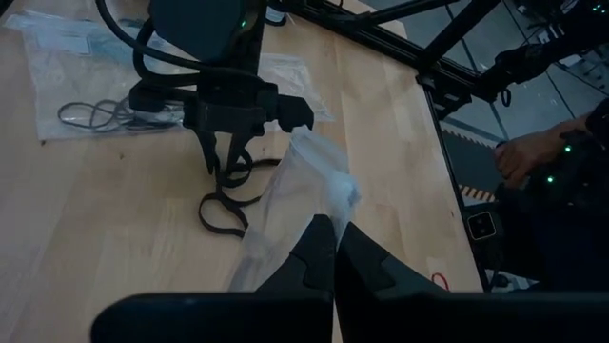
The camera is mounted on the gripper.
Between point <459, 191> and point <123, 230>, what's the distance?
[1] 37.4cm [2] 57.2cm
[2]

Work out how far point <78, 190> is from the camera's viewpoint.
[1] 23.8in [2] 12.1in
[2]

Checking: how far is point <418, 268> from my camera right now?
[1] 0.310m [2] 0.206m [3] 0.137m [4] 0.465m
[4]

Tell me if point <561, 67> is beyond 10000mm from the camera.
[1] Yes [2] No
[2]

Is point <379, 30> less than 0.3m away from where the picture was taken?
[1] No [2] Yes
[1]

